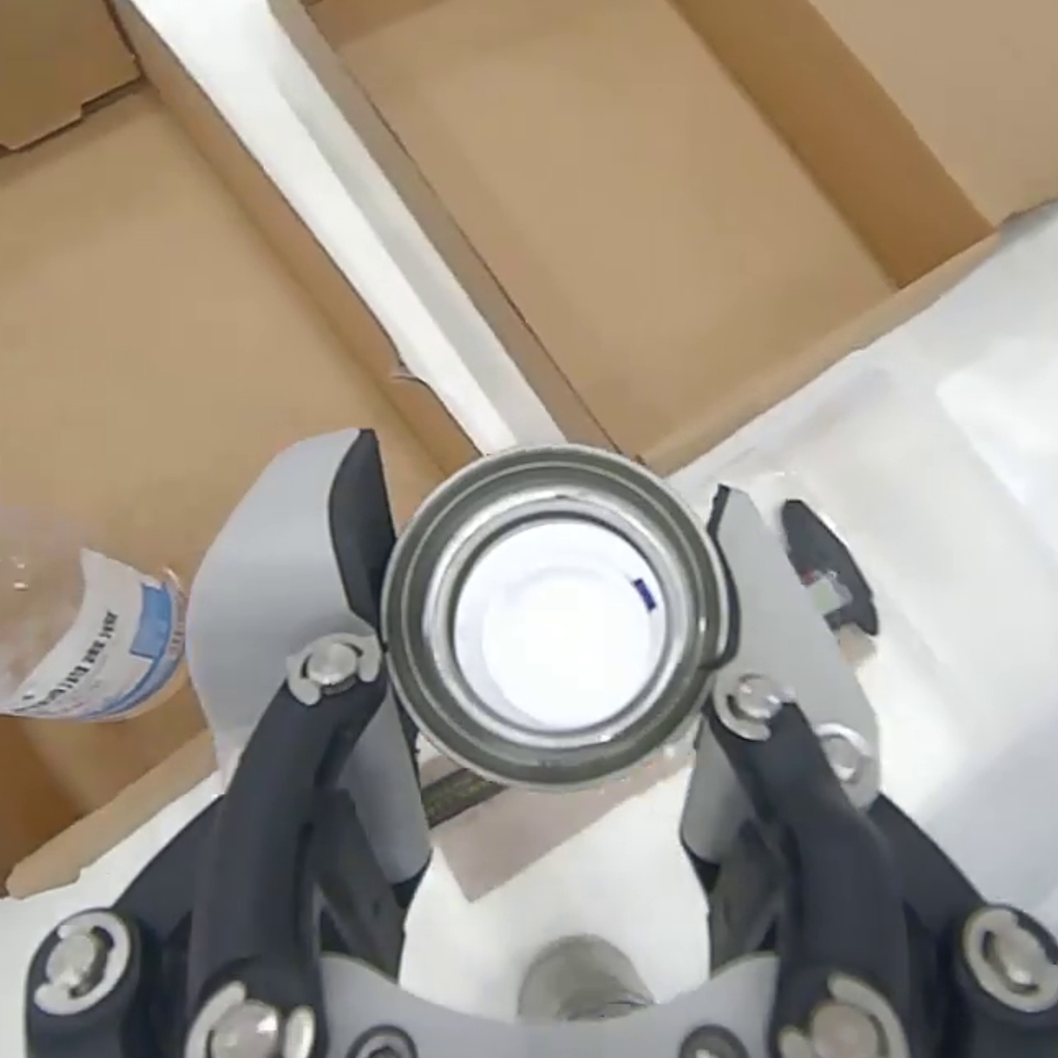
I'd like to know the width of the metal can at (554, 593).
Answer: about 1.8 in
Measure the straight-line distance from the carton at (706, 64) to the metal can at (554, 593).
Answer: about 16.8 in
What's the depth to the carton at (706, 64)?
Answer: about 17.0 in
